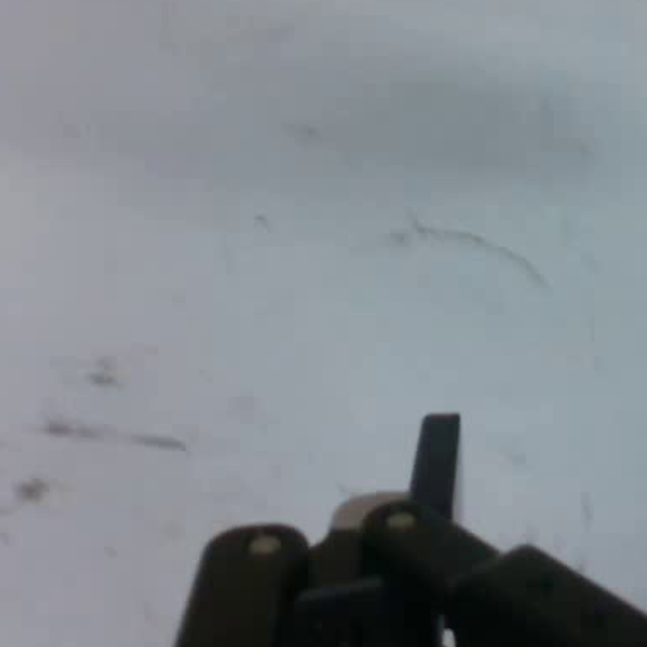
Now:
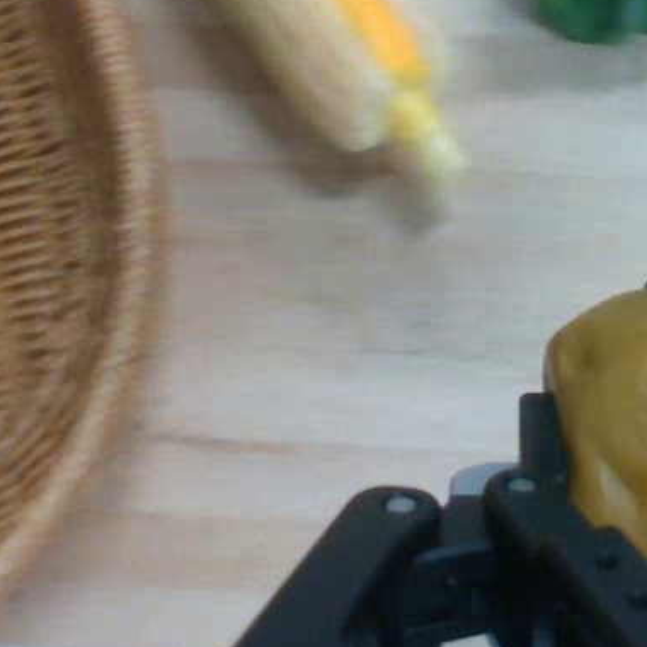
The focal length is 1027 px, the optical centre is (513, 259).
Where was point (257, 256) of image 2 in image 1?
out of view
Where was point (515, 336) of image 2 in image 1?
out of view
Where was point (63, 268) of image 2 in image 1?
out of view
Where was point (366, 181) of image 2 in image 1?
out of view
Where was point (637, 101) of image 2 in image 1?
out of view
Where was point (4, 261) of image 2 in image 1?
out of view
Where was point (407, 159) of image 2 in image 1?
out of view
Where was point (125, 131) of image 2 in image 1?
out of view
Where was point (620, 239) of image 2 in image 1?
out of view
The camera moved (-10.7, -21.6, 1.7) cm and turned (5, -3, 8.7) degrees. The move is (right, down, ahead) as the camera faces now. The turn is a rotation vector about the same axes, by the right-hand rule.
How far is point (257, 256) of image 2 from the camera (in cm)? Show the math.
In image 1: out of view, so can't triangulate
Depth by eye: about 36.1 cm
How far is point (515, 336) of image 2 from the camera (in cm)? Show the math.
In image 1: out of view, so can't triangulate
Depth by eye: about 35.4 cm
